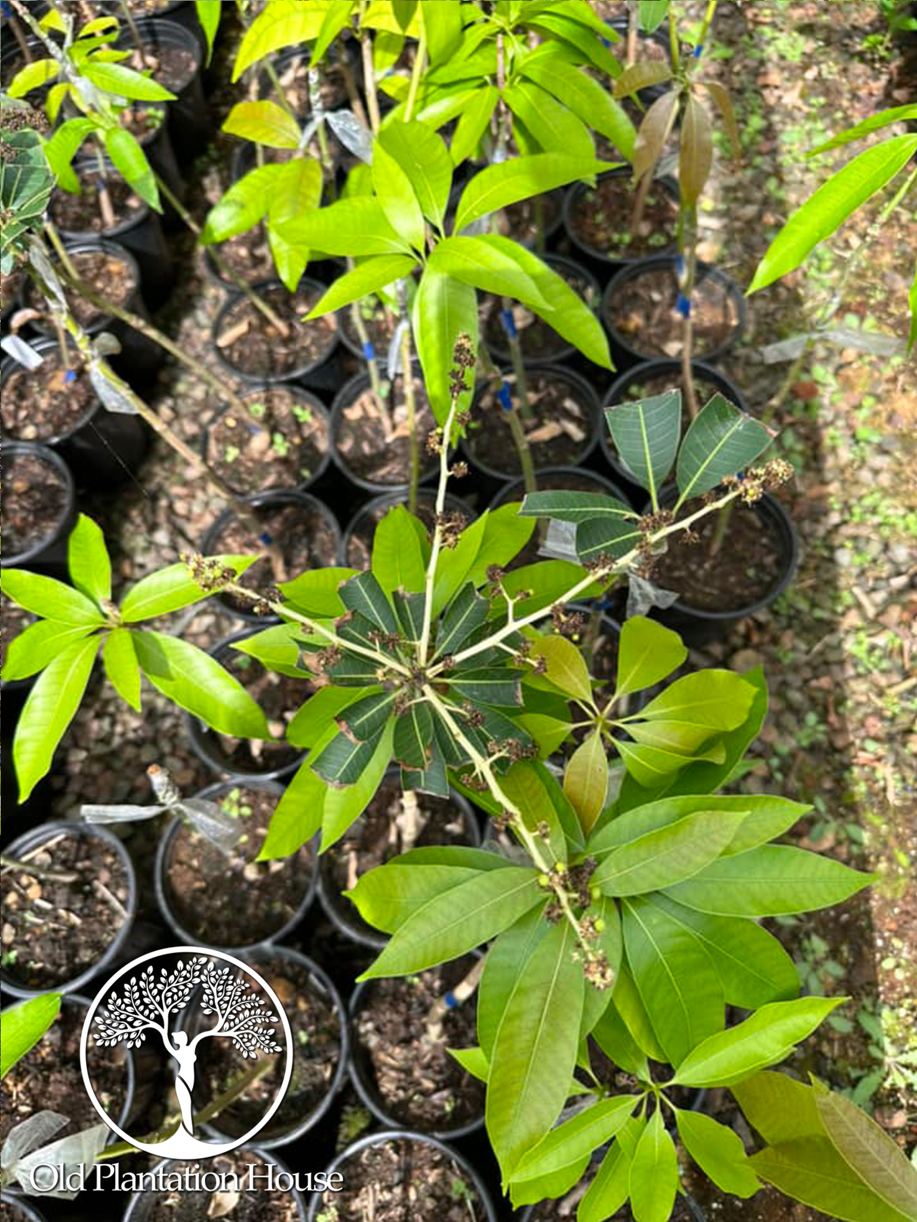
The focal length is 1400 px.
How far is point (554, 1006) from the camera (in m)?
0.92
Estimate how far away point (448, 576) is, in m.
1.04
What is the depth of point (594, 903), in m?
0.96
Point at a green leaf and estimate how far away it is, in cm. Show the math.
Position in the image: (535, 1048)
Edges: (505, 1177), (564, 920)
Apparent span = sqrt((564 - 505)^2 + (1177 - 920)^2) = 264 px
True span: about 17.0 cm
Depth = focal length * true span / apparent span = 1400 * 17.0 / 264 = 90.2 cm
